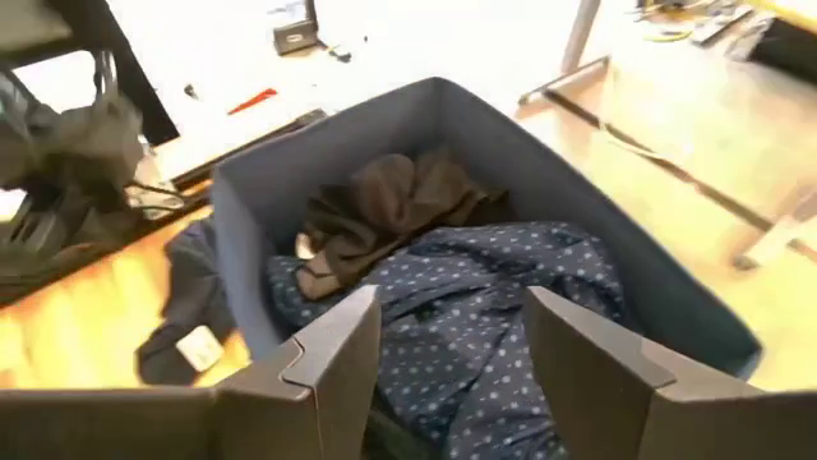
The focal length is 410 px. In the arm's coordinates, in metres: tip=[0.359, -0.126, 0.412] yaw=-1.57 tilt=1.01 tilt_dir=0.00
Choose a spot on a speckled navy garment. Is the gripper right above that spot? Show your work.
Speckled navy garment: at (492, 314)
Going straight down, the gripper lands at: (430, 449)
Offset right in the picture: about 0.048 m
Offset up in the picture: about 0.089 m
Picture right, in the arm's axes = (cos(yaw), sin(yaw)) = (cos(-1.57), sin(-1.57)) = (0.001, -1.000)
Picture up, in the arm's axes = (-sin(yaw), cos(yaw)) = (1.000, 0.001)
Move = offset right * picture right + offset up * picture up = 0.048 * (0.001, -1.000) + 0.089 * (1.000, 0.001) = (0.089, -0.048) m
Goal = tip + move = (0.359, -0.126) + (0.089, -0.048) = (0.448, -0.174) m
Distance to move = sqrt(0.089^2 + (-0.048)^2) = 0.101 m
Lined up (within 0.02 m)? 0.101 >= 0.02, so no
